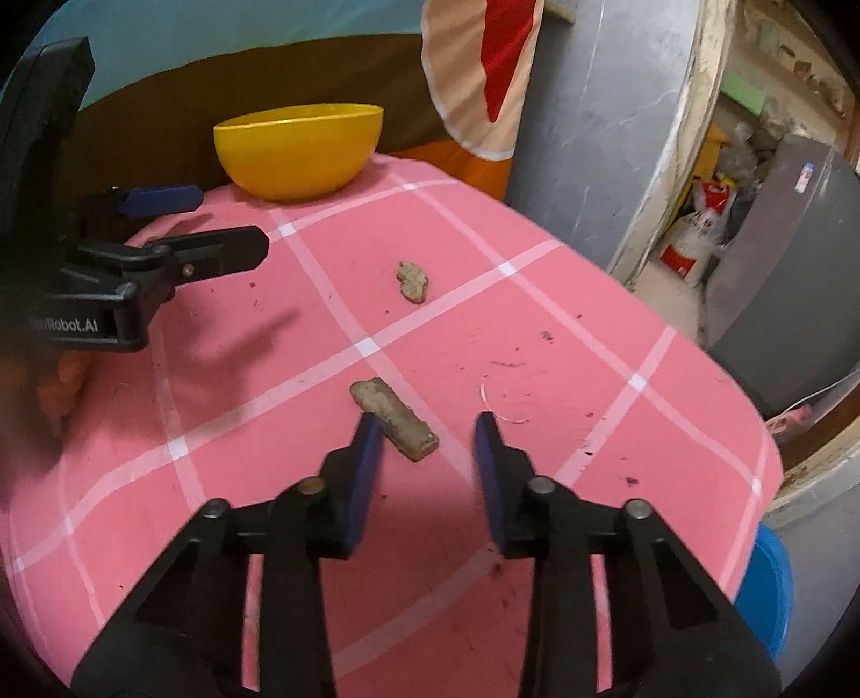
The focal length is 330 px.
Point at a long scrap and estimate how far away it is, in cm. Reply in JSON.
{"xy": [395, 412], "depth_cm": 12.3}
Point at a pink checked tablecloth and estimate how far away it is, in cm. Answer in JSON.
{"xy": [537, 333], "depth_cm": 16.9}
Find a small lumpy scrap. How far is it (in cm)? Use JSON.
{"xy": [412, 281], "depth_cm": 17.6}
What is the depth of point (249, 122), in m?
0.21
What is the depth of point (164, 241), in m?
0.09
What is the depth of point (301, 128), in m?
0.16
